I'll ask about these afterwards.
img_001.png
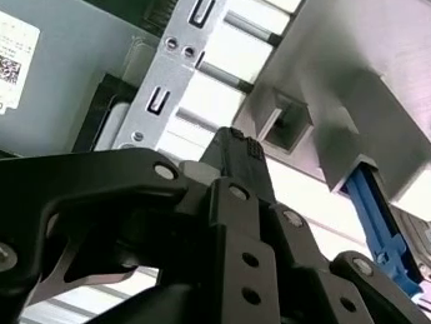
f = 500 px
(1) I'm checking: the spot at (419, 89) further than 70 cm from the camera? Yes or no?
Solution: no
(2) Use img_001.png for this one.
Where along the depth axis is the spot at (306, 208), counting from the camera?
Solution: 42.5 cm
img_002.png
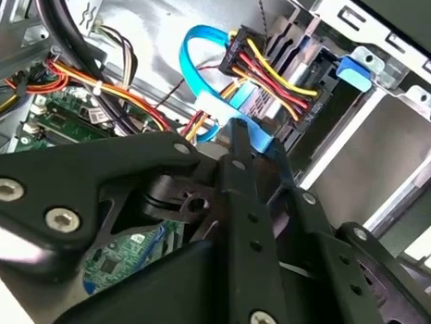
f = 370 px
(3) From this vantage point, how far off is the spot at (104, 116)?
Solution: 32.2 cm
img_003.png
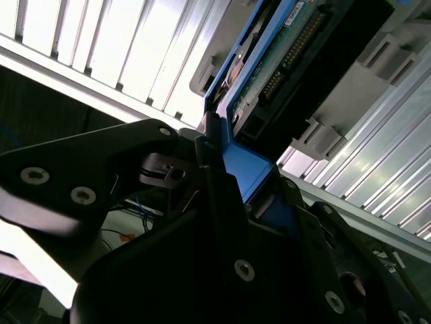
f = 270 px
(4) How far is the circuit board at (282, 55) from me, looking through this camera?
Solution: 12.1 cm
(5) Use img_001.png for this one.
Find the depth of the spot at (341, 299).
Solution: 9.6 cm
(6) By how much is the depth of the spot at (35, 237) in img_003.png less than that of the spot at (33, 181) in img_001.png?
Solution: 2.4 cm
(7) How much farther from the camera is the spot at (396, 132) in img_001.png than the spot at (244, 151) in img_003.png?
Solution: 15.2 cm
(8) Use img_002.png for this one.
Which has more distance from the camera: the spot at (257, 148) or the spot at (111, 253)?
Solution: the spot at (111, 253)
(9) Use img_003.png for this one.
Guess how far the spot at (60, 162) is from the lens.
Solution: 7.6 cm
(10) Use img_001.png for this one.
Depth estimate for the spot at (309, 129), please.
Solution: 33.9 cm
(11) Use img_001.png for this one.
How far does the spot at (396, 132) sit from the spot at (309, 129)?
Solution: 6.8 cm
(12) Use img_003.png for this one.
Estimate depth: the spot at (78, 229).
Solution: 6.7 cm
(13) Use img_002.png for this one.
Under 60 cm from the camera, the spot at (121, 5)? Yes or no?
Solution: yes
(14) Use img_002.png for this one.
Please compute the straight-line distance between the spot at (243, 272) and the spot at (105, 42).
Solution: 29.2 cm
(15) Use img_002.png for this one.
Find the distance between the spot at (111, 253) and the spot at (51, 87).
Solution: 19.7 cm
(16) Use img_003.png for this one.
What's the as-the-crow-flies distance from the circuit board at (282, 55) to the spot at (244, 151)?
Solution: 4.8 cm
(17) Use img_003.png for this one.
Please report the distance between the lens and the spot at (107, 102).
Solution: 34.0 cm
